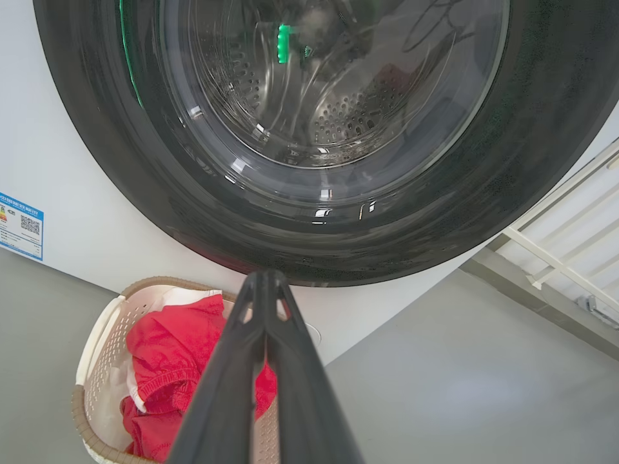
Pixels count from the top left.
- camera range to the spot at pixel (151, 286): 388 millimetres
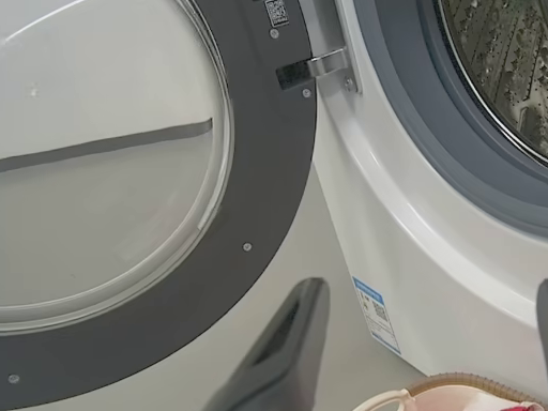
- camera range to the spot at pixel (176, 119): 448 millimetres
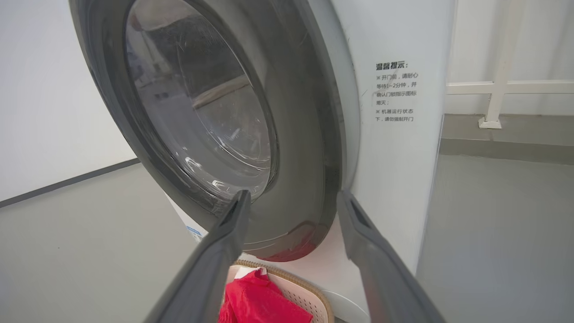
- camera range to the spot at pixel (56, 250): 819 millimetres
